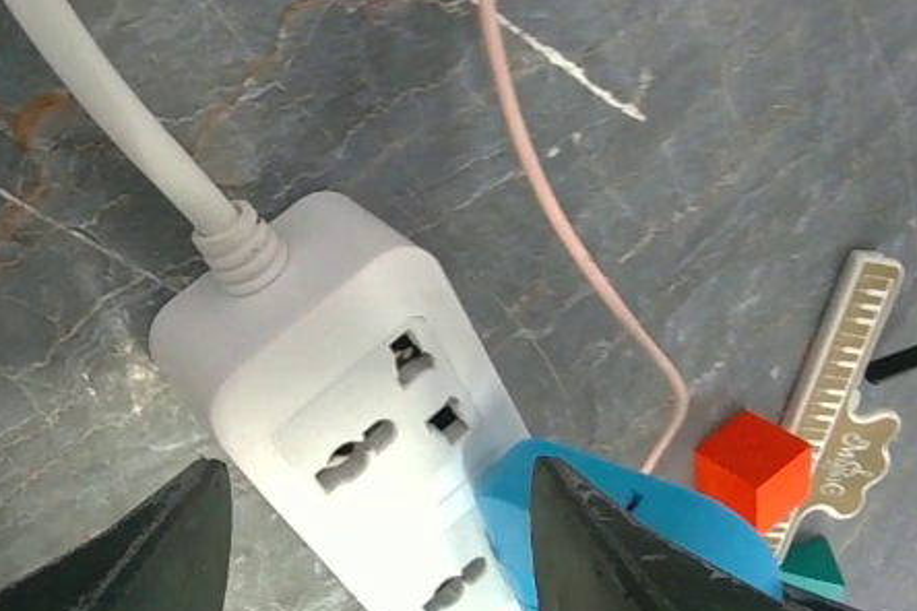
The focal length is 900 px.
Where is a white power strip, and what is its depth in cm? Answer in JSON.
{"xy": [327, 368], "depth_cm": 15.0}
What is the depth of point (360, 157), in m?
0.174
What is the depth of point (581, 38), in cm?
19.1
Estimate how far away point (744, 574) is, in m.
0.150
